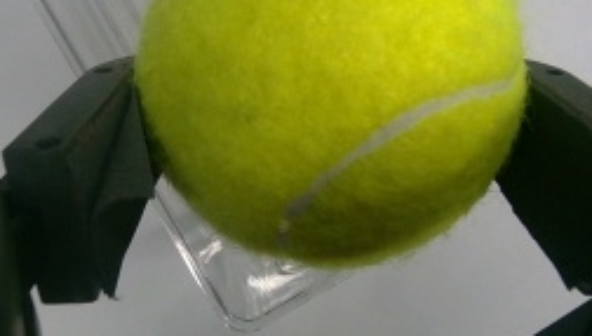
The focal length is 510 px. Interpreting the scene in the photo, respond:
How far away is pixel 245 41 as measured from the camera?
0.195 ft

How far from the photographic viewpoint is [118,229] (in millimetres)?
87

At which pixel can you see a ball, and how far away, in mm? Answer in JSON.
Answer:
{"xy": [332, 71], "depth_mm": 58}

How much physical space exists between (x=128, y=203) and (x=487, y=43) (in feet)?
0.204

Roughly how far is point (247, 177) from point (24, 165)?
32 millimetres

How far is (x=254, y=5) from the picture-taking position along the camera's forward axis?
0.059 meters

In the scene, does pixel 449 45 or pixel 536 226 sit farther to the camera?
pixel 536 226

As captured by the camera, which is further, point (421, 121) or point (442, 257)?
point (442, 257)

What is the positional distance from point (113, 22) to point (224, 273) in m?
0.121

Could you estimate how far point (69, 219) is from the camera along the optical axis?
75mm

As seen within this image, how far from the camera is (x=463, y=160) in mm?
66

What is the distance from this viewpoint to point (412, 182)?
6.5cm

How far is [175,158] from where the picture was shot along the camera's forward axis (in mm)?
74

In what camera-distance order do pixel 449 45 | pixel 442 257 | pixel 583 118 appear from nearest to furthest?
pixel 449 45
pixel 583 118
pixel 442 257

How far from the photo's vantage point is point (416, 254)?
0.257 m

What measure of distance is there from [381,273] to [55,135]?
0.671 ft

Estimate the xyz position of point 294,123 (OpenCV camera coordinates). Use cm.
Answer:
(0.0, -0.5, 6.0)

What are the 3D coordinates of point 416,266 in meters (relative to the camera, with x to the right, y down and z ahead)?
(0.060, 0.049, 0.258)
